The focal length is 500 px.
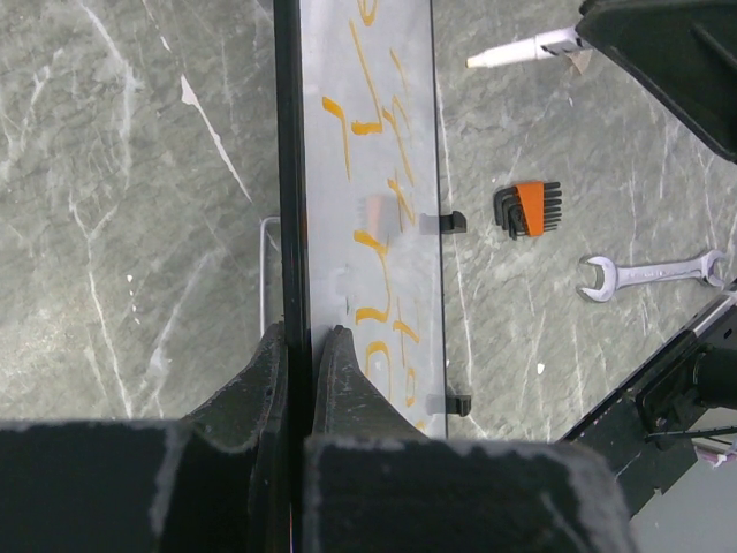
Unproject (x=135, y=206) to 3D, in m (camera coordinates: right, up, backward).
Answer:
(-0.160, 0.048, -0.329)

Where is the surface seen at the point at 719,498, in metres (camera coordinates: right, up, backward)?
(0.397, -0.252, -0.585)

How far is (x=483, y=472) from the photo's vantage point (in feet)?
0.11

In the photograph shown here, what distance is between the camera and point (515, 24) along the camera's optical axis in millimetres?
479

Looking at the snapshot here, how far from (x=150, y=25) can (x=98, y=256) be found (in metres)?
0.17

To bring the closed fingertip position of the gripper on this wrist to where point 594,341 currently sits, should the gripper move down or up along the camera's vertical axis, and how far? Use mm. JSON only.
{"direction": "down", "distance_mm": 47}

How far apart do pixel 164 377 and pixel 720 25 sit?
344 millimetres

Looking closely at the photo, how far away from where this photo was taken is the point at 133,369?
32.6 centimetres

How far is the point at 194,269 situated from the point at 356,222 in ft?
0.69

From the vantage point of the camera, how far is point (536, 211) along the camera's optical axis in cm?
47.3

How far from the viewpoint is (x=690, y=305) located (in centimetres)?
57.9

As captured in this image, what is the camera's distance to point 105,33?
0.32 meters

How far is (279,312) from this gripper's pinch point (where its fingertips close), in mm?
231

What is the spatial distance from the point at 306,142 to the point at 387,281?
3.54 inches

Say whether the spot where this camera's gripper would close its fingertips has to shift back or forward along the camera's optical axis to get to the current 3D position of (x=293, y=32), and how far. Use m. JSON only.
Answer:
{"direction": "back", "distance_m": 0.022}

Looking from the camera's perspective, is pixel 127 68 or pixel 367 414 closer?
pixel 367 414

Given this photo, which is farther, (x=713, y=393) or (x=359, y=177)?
(x=713, y=393)

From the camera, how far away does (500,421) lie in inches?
18.09

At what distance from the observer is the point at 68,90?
0.31 m

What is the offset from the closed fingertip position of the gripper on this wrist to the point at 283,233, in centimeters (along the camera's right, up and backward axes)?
(-0.5, 2.9, 2.3)

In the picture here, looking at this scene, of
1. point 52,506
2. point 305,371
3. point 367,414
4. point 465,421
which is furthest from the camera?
point 465,421

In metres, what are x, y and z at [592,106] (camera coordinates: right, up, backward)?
(0.226, 0.173, -0.519)

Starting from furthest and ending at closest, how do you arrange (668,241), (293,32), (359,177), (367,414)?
(668,241)
(359,177)
(293,32)
(367,414)

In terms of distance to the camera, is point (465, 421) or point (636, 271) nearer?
point (465, 421)

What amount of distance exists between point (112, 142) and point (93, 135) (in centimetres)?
1.2

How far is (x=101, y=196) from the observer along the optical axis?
1.051 feet

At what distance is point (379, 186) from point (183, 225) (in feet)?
0.63
